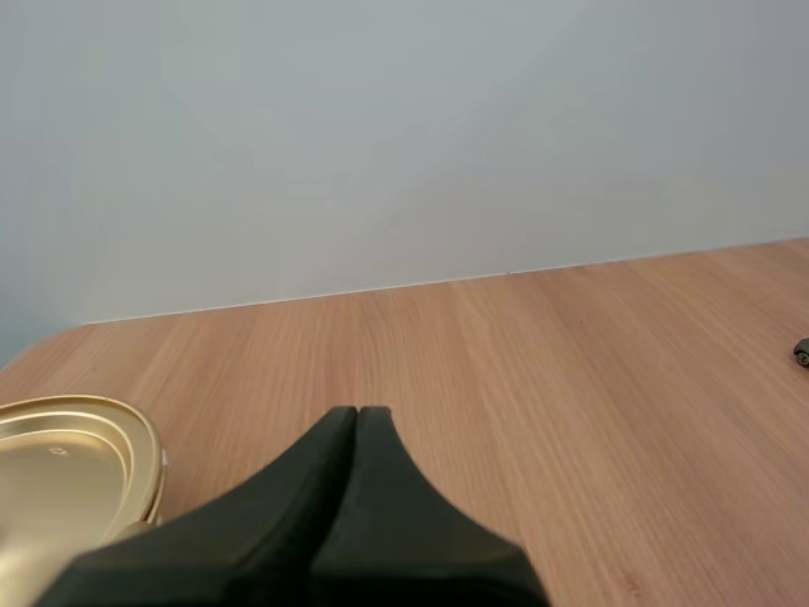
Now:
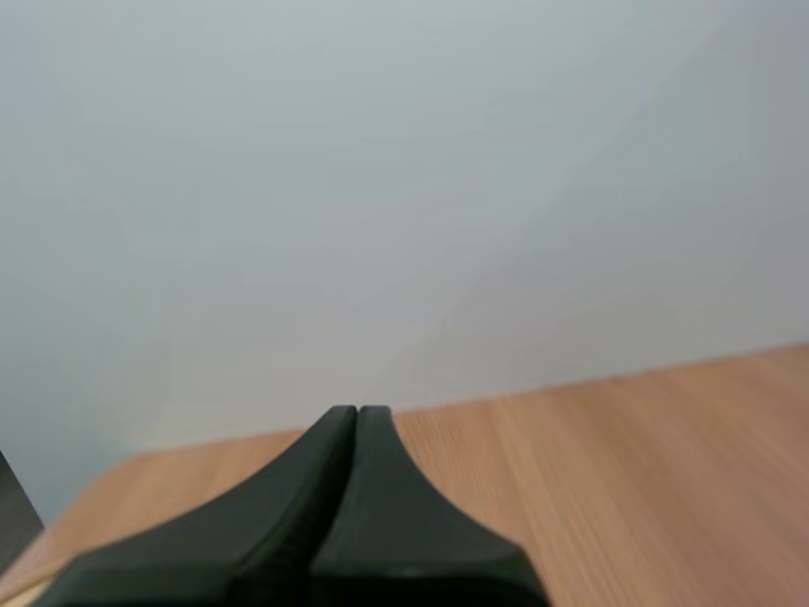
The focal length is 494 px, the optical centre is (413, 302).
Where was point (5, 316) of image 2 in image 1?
out of view
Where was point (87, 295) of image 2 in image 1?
[23, 189]
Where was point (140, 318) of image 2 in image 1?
[86, 218]
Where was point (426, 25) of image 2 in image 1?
out of view
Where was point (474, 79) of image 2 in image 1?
out of view
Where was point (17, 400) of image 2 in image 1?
out of view
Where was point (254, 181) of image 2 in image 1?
[211, 68]
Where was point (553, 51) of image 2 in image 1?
out of view
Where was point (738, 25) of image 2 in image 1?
out of view
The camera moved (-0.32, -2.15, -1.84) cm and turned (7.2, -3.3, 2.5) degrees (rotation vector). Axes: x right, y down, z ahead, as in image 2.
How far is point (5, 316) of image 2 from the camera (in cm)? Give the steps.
Match in image 1: out of view, so can't triangulate
Depth by eye ≈ 47.3 cm
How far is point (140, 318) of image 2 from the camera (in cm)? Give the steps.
Match in image 1: (86, 218)
Lens distortion: small
With the camera's turn undone = (86, 218) rotated by (-7.2, 3.3, -2.5) degrees = (127, 296)
Disparity in y = 296 − 318 = -22 px
Pixels from centre = 296 − 302 = -6 px
Depth = (focal length × move down − pixels from centre × move ahead) / disparity = (494 × (-2.15) − (-6) × (-1.84)) / (-22) = (-1062.1 − 11.04) / (-22) = -1073.14 / (-22) = 48.8 cm
